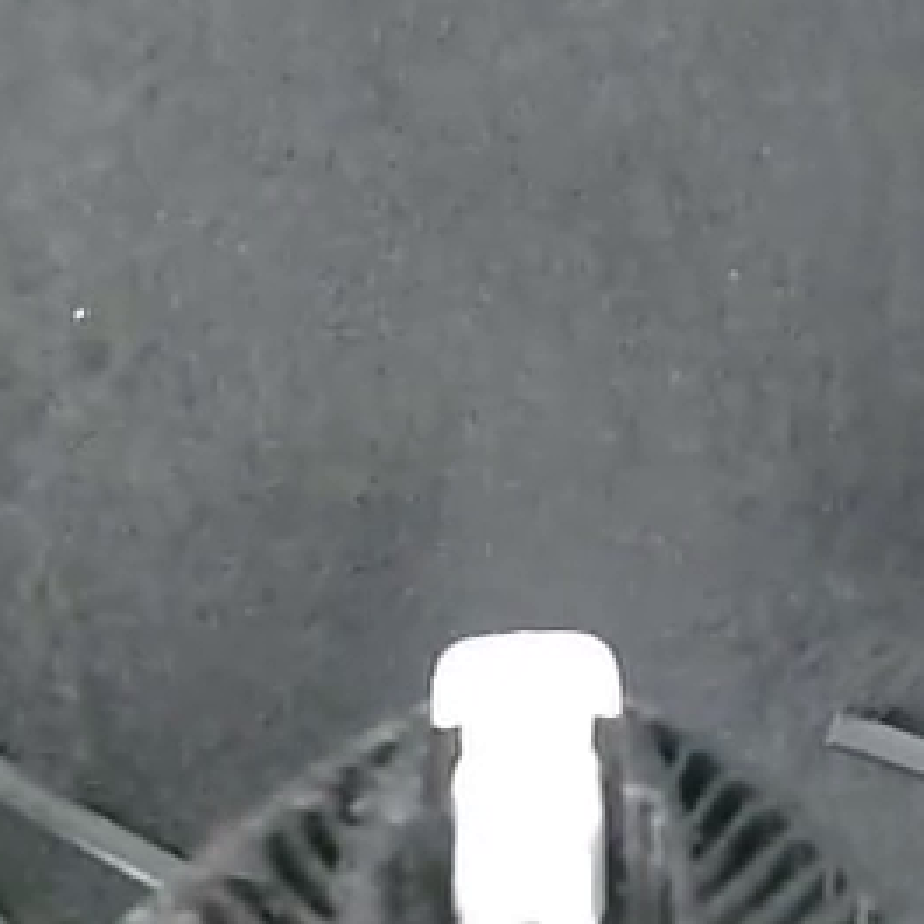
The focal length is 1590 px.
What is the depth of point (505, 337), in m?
0.189
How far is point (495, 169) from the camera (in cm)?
18.8
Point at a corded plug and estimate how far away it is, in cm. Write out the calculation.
Position in the image: (523, 862)
Edges: (453, 831), (607, 831)
Apparent size = 607 - 453 = 154 px
Actual size: about 1.2 cm
Distance = focal length * actual size / apparent size = 1590 * 1.2 / 154 = 12.4 cm
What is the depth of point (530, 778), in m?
0.122
